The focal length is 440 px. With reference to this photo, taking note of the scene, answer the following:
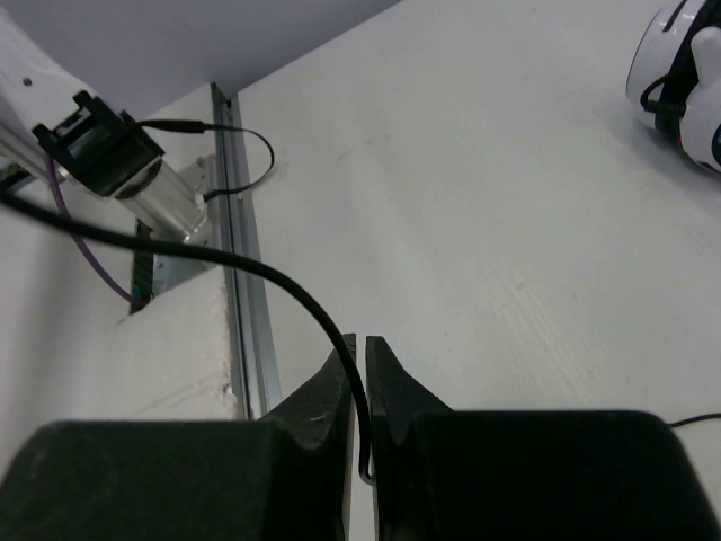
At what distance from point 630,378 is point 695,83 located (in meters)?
0.196

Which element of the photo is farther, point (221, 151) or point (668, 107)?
point (221, 151)

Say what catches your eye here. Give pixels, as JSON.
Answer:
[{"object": "cable", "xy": [282, 282]}]

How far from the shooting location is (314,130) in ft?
1.771

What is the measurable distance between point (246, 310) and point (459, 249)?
20.7 centimetres

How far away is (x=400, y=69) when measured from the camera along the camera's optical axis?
540 millimetres

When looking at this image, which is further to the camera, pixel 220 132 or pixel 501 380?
pixel 220 132

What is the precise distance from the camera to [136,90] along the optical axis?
2.224 feet

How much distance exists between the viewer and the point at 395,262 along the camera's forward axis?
38.9cm

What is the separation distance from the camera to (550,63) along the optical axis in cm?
44.8

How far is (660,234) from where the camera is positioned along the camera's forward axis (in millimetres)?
313

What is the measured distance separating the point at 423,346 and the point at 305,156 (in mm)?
290

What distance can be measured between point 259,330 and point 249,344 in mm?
15

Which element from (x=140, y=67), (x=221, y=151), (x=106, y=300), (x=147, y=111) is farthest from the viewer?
(x=147, y=111)

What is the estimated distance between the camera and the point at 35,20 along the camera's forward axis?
583 mm

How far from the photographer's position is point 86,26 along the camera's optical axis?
59.9 cm

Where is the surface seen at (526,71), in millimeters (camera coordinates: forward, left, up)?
(455, -166, 209)

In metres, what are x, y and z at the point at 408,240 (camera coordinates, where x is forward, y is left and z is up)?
(0.396, -0.038, 0.029)
